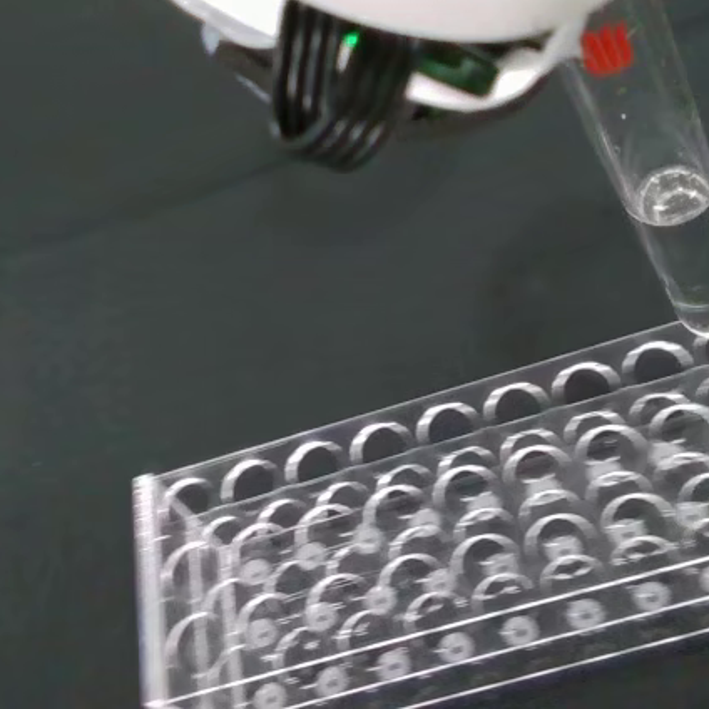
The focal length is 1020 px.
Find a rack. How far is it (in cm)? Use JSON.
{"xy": [520, 550], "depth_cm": 37.6}
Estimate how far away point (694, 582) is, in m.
0.357
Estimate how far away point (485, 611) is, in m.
0.369
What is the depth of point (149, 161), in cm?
56.3
